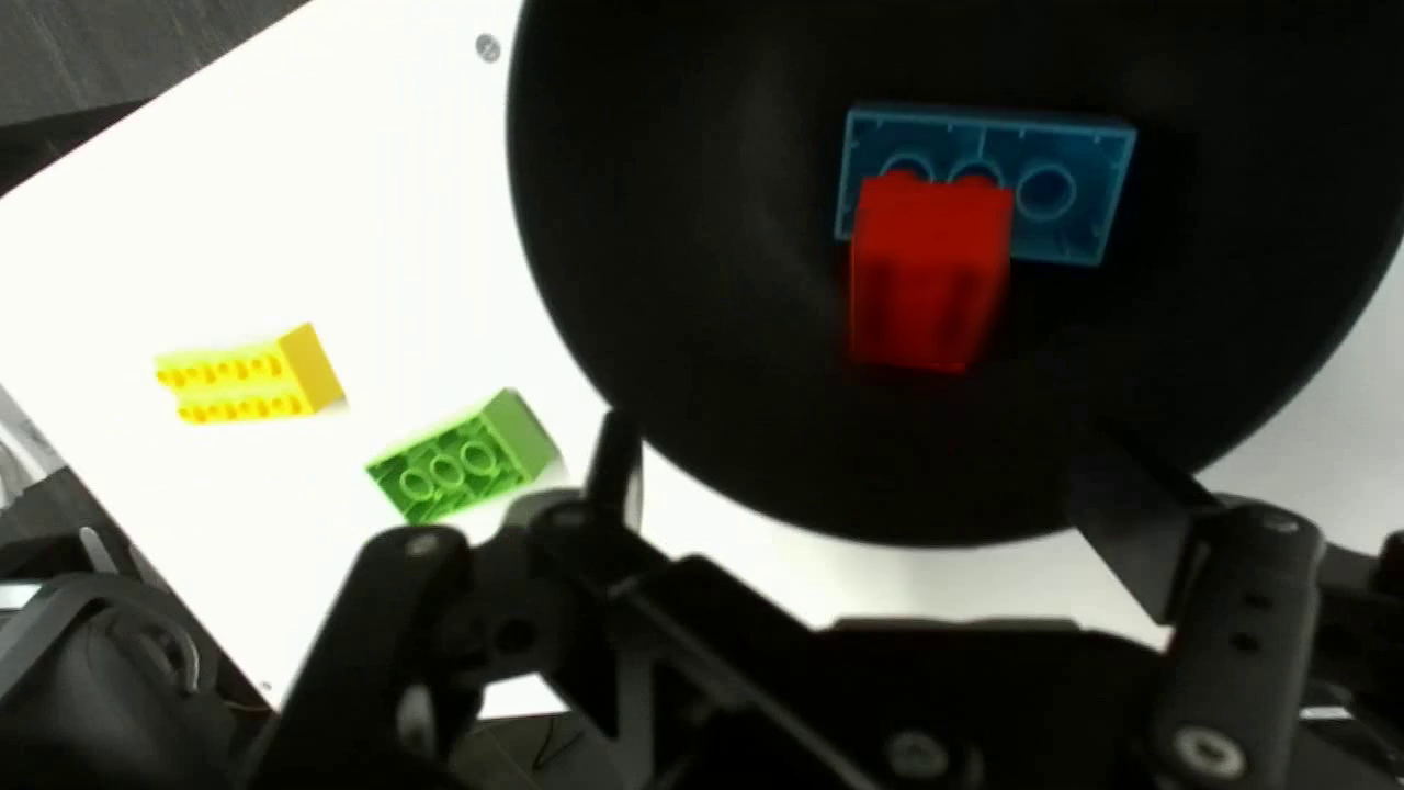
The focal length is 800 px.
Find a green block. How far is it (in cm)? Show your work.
Position in the image: (479, 456)
Edge pixels: (443, 426), (483, 499)
Apparent size = √((483 − 443)² + (499 − 426)²) = 83 px
Physical size ≈ 3.0 cm
Distance from the camera = focal length × physical size / apparent size = 800 × 3.0 / 83 = 28.9 cm
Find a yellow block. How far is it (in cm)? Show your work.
Position in the image: (265, 380)
Edge pixels: (178, 397), (329, 364)
Apparent size = √((329 − 178)² + (397 − 364)²) = 155 px
Physical size ≈ 6.2 cm
Distance from the camera = focal length × physical size / apparent size = 800 × 6.2 / 155 = 32.0 cm
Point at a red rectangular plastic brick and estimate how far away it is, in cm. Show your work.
Position in the image: (928, 256)
Edge pixels: (851, 264), (1006, 281)
Apparent size = √((1006 − 851)² + (281 − 264)²) = 156 px
Physical size ≈ 3.3 cm
Distance from the camera = focal length × physical size / apparent size = 800 × 3.3 / 156 = 16.9 cm
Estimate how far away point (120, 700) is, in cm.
108.8
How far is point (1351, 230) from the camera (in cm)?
14.5
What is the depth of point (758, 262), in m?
0.23
